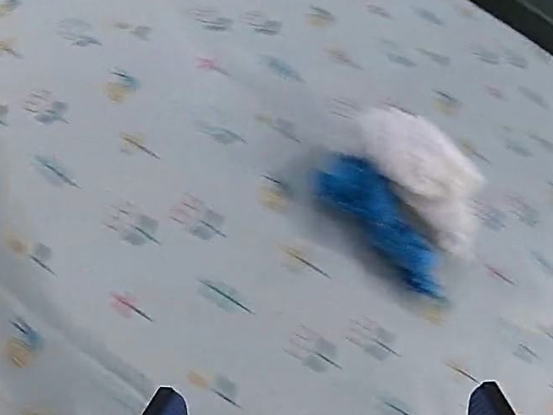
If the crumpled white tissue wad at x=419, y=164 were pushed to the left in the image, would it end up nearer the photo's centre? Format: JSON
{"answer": "yes"}

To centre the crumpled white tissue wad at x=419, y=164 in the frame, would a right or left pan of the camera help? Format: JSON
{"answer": "right"}

